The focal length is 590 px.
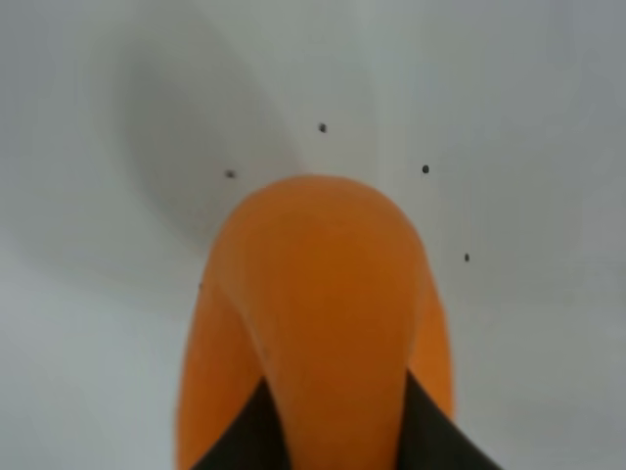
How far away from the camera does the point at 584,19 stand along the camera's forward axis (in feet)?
0.53

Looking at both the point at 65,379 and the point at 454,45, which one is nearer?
the point at 454,45

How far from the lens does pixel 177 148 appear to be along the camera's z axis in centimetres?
17.6

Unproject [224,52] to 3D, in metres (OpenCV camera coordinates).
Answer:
(-0.026, -0.051, 0.164)

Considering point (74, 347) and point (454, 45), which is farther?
point (74, 347)

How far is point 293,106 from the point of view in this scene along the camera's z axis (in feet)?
0.56

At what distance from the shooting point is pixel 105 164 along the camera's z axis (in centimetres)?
17.8

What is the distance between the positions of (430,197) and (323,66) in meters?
0.05

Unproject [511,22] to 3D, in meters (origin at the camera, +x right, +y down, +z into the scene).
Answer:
(0.052, -0.058, 0.161)

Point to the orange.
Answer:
(323, 293)

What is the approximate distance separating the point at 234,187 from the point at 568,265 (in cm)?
11.1

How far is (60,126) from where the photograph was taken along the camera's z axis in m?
0.17

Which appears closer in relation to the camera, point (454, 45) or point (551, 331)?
point (454, 45)

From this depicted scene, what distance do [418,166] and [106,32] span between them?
95 mm

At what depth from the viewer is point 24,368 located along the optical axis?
21.1 centimetres

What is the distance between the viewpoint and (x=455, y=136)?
0.17 meters

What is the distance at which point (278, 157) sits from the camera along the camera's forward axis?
0.583 ft

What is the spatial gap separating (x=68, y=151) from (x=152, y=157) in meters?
0.02
